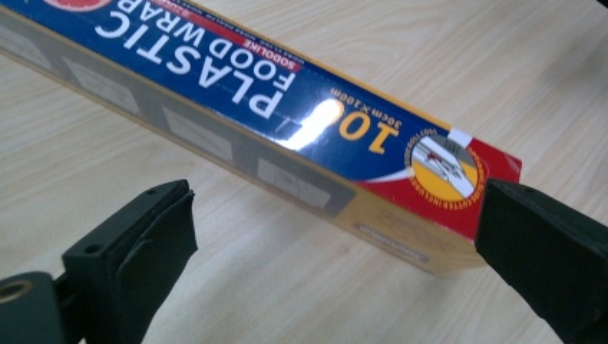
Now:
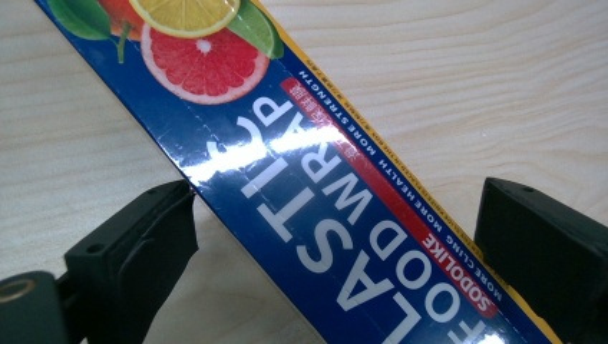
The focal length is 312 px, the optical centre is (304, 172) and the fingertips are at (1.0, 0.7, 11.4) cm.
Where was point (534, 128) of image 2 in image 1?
[360, 18]
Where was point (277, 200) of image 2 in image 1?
[147, 44]
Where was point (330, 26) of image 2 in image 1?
out of view
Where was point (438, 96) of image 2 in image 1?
[281, 16]
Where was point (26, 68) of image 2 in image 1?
out of view
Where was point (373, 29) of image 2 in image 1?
out of view
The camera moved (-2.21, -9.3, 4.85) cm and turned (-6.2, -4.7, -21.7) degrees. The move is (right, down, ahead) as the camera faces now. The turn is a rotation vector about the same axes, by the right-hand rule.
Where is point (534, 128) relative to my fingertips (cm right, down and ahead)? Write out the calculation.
Match in image 1: (360, 18)
Lens distortion: small
Corrected for the turn = (360, 18) rotated by (6.2, 4.7, 21.7) degrees = (455, 10)
Disparity in y = 10 - 128 = -118 px
Pixels from centre = 10 - 172 = -162 px
Depth = (focal length * move down - pixels from centre * move ahead) / disparity = (312 * (-9.3) - (-162) * 4.85) / (-118) = (-2901.6 - (-785.7)) / (-118) = -2115.9 / (-118) = 17.9 cm
Right of the camera = (x - centre x) * depth / focal length = (534 - 304) * 17.9 / 312 = 13.2 cm
Down from the camera = (y - centre y) * depth / focal length = (128 - 172) * 17.9 / 312 = -2.5 cm
Offset = (right, down, depth) - fingertips = (13.2, -2.5, 17.9) - (1.0, 0.7, 11.4) = (12.2, -3.2, 6.5) cm
Between the fingers? no
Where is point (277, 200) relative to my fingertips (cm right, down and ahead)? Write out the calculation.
Match in image 1: (147, 44)
Lens distortion: small
Corrected for the turn = (147, 44) rotated by (6.2, 4.7, 21.7) degrees = (234, -39)
Disparity in y = -39 - 200 = -239 px
Pixels from centre = -39 - 172 = -211 px
Depth = (focal length * move down - pixels from centre * move ahead) / disparity = (312 * (-9.3) - (-211) * 4.85) / (-239) = (-2901.6 - (-1023.35)) / (-239) = -1878.25 / (-239) = 7.9 cm
Right of the camera = (x - centre x) * depth / focal length = (277 - 304) * 7.9 / 312 = -0.7 cm
Down from the camera = (y - centre y) * depth / focal length = (200 - 172) * 7.9 / 312 = 0.7 cm
Offset = (right, down, depth) - fingertips = (-0.7, 0.7, 7.9) - (1.0, 0.7, 11.4) = (-1.7, 0.0, -3.5) cm
Between the fingers? maybe
